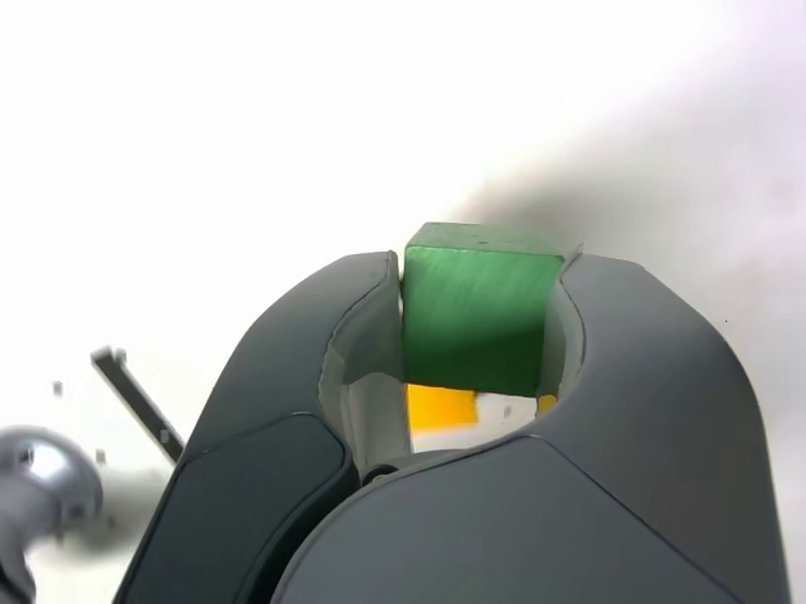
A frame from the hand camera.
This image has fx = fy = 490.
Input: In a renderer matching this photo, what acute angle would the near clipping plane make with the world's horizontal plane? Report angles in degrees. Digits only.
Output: 22
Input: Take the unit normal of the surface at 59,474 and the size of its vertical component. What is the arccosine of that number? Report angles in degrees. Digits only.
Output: 32
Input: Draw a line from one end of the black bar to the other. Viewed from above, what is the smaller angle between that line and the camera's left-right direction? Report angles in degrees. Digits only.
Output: 63
